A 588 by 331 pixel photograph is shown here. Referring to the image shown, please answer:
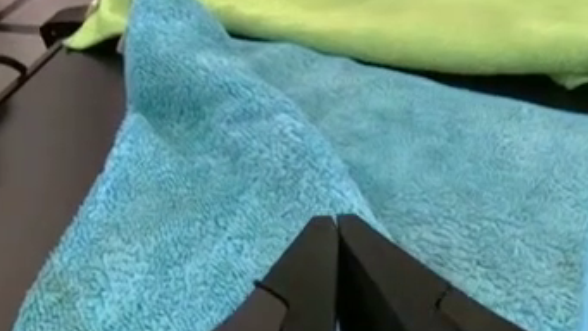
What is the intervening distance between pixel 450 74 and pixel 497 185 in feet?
0.305

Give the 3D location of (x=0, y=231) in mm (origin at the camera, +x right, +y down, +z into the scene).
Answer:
(-136, 31, 255)

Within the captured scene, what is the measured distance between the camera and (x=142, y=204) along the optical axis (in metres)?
0.255

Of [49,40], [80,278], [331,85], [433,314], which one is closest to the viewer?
[433,314]

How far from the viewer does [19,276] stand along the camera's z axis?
236 mm

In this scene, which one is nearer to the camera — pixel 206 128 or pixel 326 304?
pixel 326 304

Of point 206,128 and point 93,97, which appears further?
point 93,97

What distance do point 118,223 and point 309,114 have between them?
11.1 centimetres

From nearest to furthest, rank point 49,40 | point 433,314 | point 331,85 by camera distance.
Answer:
point 433,314, point 331,85, point 49,40

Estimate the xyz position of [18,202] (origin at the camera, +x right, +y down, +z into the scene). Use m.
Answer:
(-0.135, 0.018, 0.269)

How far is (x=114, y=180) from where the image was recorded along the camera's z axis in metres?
0.261

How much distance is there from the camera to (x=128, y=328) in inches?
8.29

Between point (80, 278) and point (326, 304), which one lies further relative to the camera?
point (80, 278)

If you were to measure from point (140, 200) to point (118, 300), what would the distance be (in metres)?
0.051

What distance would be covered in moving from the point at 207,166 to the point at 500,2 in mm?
220

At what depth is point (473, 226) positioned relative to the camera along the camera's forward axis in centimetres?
23.3

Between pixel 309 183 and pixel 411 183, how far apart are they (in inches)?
1.89

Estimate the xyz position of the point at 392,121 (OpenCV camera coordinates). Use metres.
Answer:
(0.050, -0.023, 0.287)

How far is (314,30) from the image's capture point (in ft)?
1.118

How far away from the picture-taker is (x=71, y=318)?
216 mm

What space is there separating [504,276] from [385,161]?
7.6 centimetres

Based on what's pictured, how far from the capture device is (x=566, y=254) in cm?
22.2

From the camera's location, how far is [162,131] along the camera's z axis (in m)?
0.278
